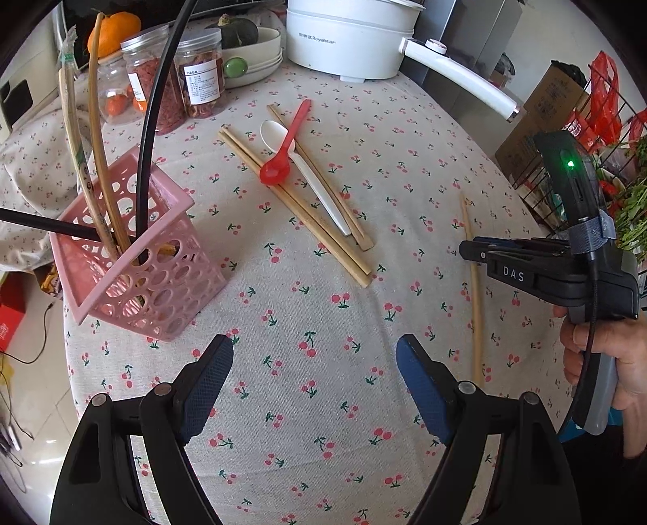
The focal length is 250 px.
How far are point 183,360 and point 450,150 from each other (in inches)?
15.70

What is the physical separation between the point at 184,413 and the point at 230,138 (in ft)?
0.895

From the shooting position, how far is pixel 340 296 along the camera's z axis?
19.0cm

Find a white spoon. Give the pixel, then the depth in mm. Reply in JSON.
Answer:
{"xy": [307, 178], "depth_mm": 217}

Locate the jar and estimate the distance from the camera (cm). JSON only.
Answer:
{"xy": [200, 79], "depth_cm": 20.1}

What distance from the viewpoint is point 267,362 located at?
166 millimetres

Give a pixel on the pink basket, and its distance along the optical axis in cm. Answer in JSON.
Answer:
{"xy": [154, 275], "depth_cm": 10.5}

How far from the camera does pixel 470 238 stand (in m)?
0.225

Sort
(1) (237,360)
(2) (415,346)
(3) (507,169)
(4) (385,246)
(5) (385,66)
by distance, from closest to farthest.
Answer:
1. (2) (415,346)
2. (1) (237,360)
3. (4) (385,246)
4. (5) (385,66)
5. (3) (507,169)

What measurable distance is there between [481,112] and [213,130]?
1.652 metres

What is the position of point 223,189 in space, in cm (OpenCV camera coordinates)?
(-8.8, -8.0, 21.7)

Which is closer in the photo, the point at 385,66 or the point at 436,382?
the point at 436,382

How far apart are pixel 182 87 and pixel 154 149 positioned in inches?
3.38

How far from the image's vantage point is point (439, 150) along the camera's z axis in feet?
0.925

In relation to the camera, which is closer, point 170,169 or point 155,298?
point 155,298

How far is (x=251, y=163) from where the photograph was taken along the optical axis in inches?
8.92

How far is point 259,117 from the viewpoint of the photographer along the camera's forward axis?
264mm

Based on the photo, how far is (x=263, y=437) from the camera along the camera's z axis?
0.472 ft

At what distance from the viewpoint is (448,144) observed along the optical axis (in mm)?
292

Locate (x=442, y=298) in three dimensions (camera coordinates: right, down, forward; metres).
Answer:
(0.112, 0.023, 0.198)

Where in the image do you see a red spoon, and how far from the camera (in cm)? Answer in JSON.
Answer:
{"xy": [285, 145], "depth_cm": 22.8}

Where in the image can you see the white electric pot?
(344, 40)
